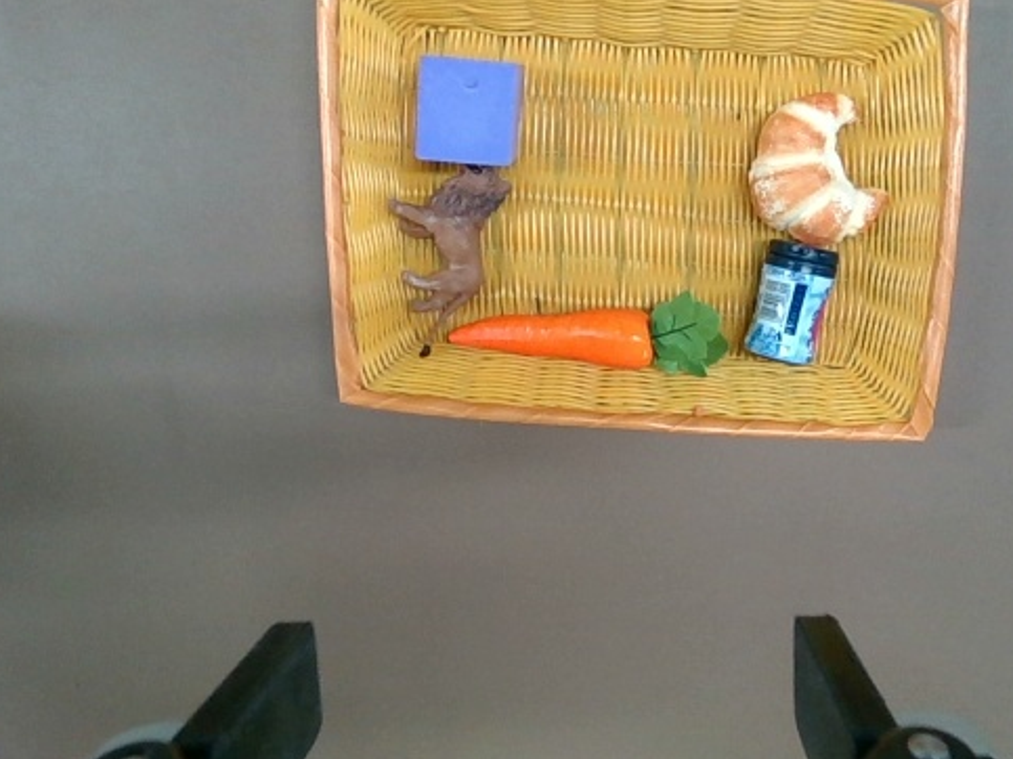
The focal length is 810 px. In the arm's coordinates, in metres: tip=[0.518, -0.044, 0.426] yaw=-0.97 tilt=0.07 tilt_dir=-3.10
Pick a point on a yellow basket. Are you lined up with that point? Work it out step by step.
Yellow basket: at (359, 162)
Where the gripper would land: (613, 319)
Offset right in the picture ≈ -0.161 m
Offset up in the picture ≈ 0.107 m
Picture right, in the arm's axes = (cos(yaw), sin(yaw)) = (cos(-0.97), sin(-0.97)) = (0.565, -0.825)
Picture up, in the arm's axes = (-sin(yaw), cos(yaw)) = (0.825, 0.565)
Move = offset right * picture right + offset up * picture up = -0.161 * (0.565, -0.825) + 0.107 * (0.825, 0.565) = (-0.003, 0.193) m
Target = tip + move = (0.518, -0.044) + (-0.003, 0.193) = (0.515, 0.149) m
Distance to move = sqrt((-0.003)^2 + 0.193^2) = 0.193 m
Lined up (within 0.02 m)? 0.193 >= 0.02, so no
